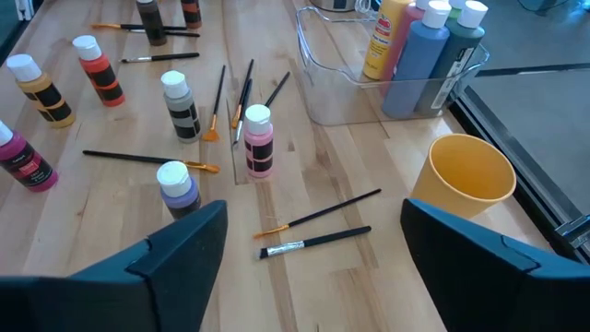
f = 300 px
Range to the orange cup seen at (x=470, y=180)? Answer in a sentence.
From where the picture was taken, the orange cup seen at (x=470, y=180) is about 12.9 inches away.
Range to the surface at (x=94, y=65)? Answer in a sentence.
From where the picture was taken, the surface at (x=94, y=65) is about 15.8 inches away.
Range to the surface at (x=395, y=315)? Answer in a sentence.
From where the picture was taken, the surface at (x=395, y=315) is about 11.7 inches away.
